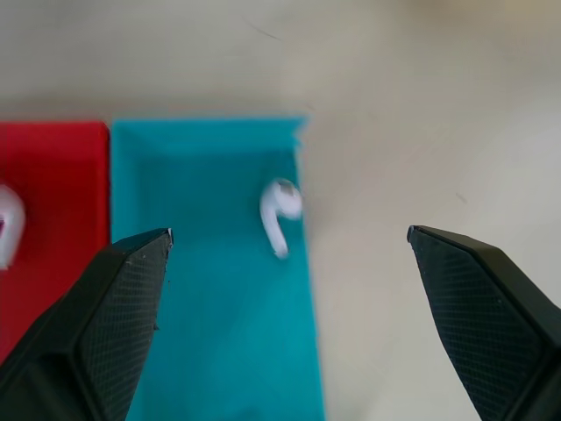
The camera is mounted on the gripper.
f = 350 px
I want the one farther from the camera, the earbuds located at (278, 210) or point (496, 356). The earbuds located at (278, 210).
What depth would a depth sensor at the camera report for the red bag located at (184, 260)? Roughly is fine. Not in frame.
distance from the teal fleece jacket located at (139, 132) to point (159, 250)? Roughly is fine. No teal fleece jacket in this image.
